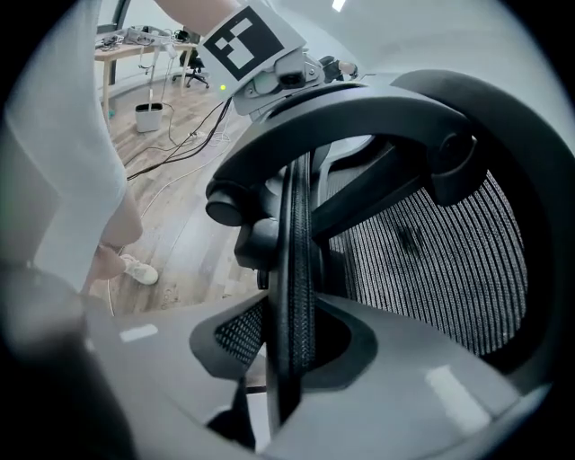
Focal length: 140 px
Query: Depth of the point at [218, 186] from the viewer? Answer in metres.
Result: 0.081m.
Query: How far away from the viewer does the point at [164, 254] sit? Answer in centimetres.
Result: 63.7cm.
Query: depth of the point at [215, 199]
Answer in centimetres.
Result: Roughly 8.1cm from the viewpoint.
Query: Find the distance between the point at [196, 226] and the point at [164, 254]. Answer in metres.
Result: Estimated: 0.275m.
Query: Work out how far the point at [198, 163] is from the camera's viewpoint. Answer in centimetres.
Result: 100.9cm or so.
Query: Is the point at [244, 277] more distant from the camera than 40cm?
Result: Yes
